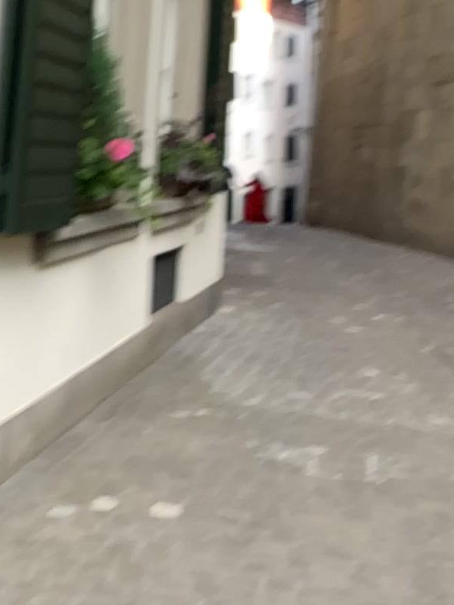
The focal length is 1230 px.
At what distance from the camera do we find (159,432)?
15.9 ft

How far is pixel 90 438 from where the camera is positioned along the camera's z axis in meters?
4.62

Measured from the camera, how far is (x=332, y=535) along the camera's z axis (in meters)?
3.91

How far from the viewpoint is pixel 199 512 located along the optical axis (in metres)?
4.00

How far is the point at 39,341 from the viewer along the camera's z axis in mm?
4157
